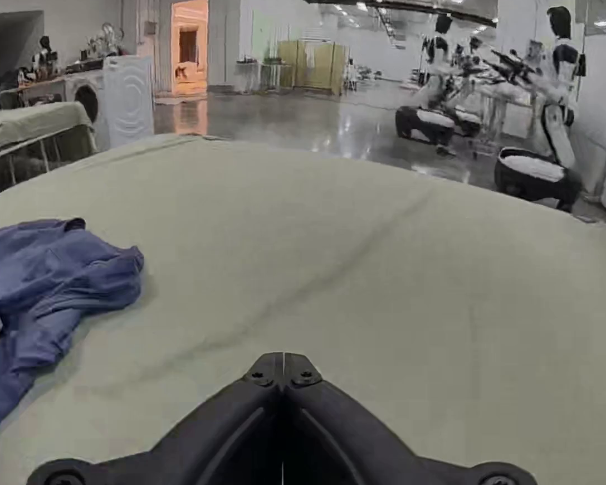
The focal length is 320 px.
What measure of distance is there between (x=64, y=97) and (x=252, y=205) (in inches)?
109.48

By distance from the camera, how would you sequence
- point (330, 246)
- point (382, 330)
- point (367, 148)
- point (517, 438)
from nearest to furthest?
point (517, 438) < point (382, 330) < point (330, 246) < point (367, 148)

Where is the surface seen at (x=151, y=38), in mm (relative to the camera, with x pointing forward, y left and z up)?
(5870, 3567, 4802)

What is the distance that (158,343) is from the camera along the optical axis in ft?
0.970

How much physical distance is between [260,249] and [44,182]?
697 millimetres

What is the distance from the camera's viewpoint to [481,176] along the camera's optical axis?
250.2cm

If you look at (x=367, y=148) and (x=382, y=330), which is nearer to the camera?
(x=382, y=330)

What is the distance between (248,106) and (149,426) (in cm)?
555.3

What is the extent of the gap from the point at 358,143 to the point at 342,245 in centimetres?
296.1

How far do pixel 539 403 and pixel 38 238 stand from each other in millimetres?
735

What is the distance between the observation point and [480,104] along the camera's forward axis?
3.939 metres

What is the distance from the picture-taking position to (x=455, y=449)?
8.62 inches

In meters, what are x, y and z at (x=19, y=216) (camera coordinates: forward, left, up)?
(0.497, 0.609, 0.047)

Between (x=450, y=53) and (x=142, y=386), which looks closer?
(x=142, y=386)

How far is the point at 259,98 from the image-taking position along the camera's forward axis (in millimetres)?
5924

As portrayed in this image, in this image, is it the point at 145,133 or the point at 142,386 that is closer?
the point at 142,386

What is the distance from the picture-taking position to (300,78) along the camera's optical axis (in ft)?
22.497

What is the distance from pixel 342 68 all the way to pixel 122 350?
295.01 inches

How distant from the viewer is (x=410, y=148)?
3192 millimetres

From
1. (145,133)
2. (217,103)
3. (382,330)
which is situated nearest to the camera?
(382,330)

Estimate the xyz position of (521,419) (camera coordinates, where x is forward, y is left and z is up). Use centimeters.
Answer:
(23.6, -21.8, -17.8)

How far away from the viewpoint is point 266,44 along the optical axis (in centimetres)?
651.3

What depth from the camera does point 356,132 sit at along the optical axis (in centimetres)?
364.8
